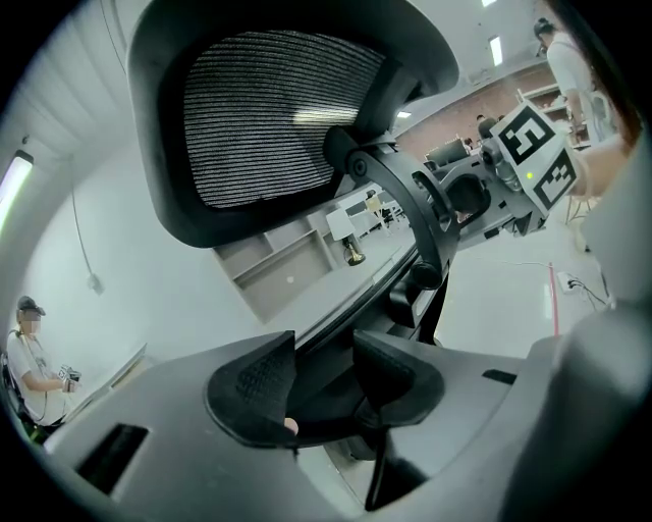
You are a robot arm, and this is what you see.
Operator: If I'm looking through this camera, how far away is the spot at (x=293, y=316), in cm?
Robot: ~80.1 cm
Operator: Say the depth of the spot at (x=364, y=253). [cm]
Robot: ~114.3 cm
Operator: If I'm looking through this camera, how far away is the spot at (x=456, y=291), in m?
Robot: ~1.167 m
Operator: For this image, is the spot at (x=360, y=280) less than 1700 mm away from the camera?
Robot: Yes
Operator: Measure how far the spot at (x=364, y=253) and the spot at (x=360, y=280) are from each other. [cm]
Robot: ~37.3 cm
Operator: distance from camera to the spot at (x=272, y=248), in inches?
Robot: ~36.2 in
